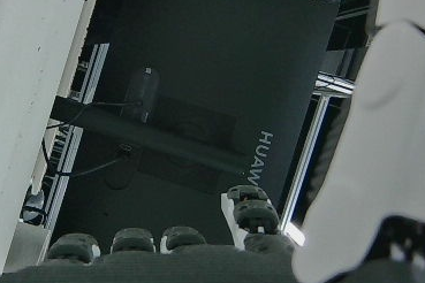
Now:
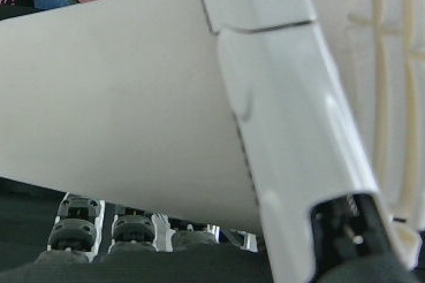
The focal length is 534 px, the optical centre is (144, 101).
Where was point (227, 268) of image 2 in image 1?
on the gripper
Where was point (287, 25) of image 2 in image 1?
moved
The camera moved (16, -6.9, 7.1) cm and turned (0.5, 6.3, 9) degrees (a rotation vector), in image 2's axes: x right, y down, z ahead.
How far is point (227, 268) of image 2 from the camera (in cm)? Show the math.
Match in image 1: it moves with the camera, so can't triangulate
Depth ≈ 10.0 cm
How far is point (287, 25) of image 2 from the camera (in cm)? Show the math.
Match in image 1: it moved, so can't triangulate
Depth ≈ 8.6 cm
